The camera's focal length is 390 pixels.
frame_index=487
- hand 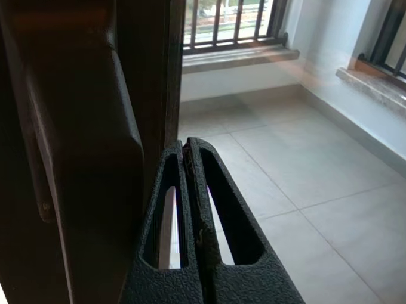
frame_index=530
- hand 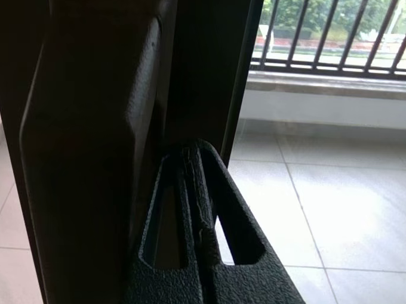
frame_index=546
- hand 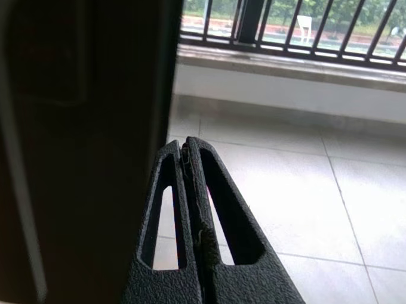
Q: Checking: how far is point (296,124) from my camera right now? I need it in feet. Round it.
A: 6
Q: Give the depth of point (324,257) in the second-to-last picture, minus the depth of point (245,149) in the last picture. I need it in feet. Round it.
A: -1
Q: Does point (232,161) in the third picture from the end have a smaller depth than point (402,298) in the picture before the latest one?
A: no
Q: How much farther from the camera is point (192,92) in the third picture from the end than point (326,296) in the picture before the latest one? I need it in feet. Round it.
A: 2
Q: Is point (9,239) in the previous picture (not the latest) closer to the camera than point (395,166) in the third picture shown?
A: yes
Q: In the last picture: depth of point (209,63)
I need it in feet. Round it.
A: 6
